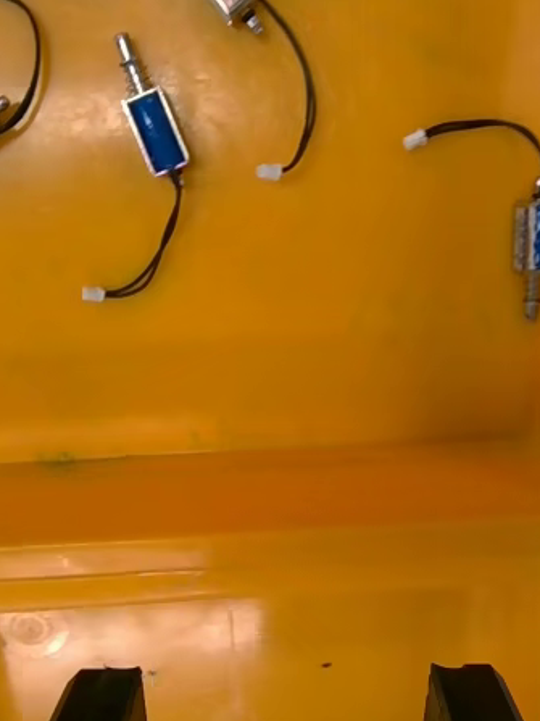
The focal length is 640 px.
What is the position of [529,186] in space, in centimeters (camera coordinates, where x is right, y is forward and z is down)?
(11.0, 26.7, -7.4)

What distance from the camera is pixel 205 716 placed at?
0.347 m

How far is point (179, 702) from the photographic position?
343 mm

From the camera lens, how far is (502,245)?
27.4 centimetres

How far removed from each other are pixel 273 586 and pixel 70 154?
19.2 cm

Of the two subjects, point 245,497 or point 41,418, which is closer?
point 245,497

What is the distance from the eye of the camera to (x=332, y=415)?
296mm

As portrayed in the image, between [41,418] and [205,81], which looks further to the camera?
[41,418]

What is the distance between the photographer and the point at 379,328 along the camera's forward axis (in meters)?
0.284

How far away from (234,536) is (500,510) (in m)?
0.105

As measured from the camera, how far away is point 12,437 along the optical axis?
0.298 metres

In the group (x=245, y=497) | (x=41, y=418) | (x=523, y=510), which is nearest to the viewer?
(x=523, y=510)

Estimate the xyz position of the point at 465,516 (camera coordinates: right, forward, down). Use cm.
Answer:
(7.6, 24.2, 6.1)

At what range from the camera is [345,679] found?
34.1 centimetres

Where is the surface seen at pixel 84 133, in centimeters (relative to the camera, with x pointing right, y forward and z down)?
(-7.4, 25.9, -9.1)

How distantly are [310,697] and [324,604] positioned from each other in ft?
0.209

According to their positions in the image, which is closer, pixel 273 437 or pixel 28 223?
pixel 28 223

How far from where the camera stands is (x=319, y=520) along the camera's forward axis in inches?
9.70

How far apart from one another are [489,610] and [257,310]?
0.205 metres

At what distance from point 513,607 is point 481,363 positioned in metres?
0.137

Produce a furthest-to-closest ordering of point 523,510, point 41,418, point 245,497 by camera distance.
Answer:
point 41,418
point 245,497
point 523,510

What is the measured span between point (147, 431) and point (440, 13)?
0.215 meters

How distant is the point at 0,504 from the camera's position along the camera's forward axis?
27.2 centimetres
